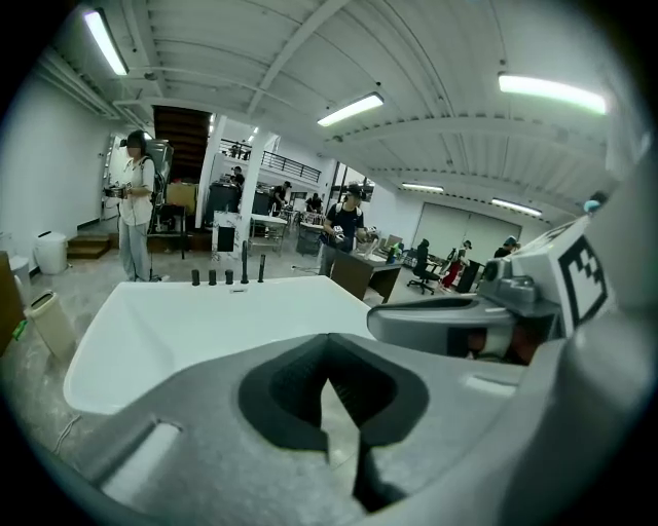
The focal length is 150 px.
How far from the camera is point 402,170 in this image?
147.74 inches

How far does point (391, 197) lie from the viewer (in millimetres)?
5723

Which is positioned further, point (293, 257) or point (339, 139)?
point (293, 257)

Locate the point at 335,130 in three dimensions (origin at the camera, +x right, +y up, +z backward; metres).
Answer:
(0.122, 2.658, -2.599)

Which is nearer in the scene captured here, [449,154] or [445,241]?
[449,154]

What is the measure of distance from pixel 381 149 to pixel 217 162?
4.115 metres

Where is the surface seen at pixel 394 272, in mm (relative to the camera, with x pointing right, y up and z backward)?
(860, -145, -1977)

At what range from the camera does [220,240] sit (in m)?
2.230

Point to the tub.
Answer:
(185, 330)

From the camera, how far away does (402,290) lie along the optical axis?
3.142 meters

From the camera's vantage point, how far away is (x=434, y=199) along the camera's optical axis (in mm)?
4710

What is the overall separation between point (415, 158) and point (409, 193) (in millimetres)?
2685

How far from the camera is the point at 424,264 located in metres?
3.202

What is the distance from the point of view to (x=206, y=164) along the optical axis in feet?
7.293

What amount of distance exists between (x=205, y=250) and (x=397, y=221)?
6.055m

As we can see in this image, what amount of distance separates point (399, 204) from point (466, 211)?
2.429 meters

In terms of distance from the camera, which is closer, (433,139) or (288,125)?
(433,139)

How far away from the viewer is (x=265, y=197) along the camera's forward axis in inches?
124.58
